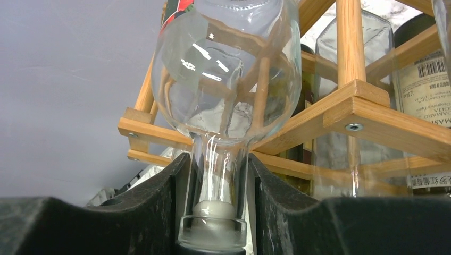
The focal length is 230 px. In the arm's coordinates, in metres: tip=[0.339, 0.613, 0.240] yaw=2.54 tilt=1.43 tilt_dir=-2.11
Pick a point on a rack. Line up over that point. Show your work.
Rack: pixel (367, 106)
Where the gripper would land: (218, 158)
Offset right in the picture: about 0.085 m
Offset up in the picture: about -0.001 m
Picture right, in the arm's axes = (cos(yaw), sin(yaw)) = (cos(2.54), sin(2.54)) = (-0.824, 0.566)
Picture up, in the arm's axes = (-sin(yaw), cos(yaw)) = (-0.566, -0.824)
Move = offset right * picture right + offset up * picture up = 0.085 * (-0.824, 0.566) + (-0.001) * (-0.566, -0.824) = (-0.069, 0.049) m
Goal = tip + move = (0.339, 0.613) + (-0.069, 0.049) = (0.270, 0.662) m
Distance to move = sqrt((-0.069)^2 + 0.049^2) = 0.085 m
Lined up to begin with (within 0.02 m)? 0.085 >= 0.02, so no
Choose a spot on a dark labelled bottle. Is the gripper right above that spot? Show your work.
Dark labelled bottle: pixel (425, 79)
Where the gripper would land: (218, 158)
Offset right in the picture: about 0.152 m
Offset up in the picture: about 0.072 m
Picture right, in the arm's axes = (cos(yaw), sin(yaw)) = (cos(2.54), sin(2.54)) = (-0.824, 0.566)
Picture up, in the arm's axes = (-sin(yaw), cos(yaw)) = (-0.566, -0.824)
Move = offset right * picture right + offset up * picture up = 0.152 * (-0.824, 0.566) + 0.072 * (-0.566, -0.824) = (-0.166, 0.027) m
Goal = tip + move = (0.339, 0.613) + (-0.166, 0.027) = (0.173, 0.640) m
Distance to move = sqrt((-0.166)^2 + 0.027^2) = 0.168 m
Lined up (within 0.02 m)? 0.168 >= 0.02, so no
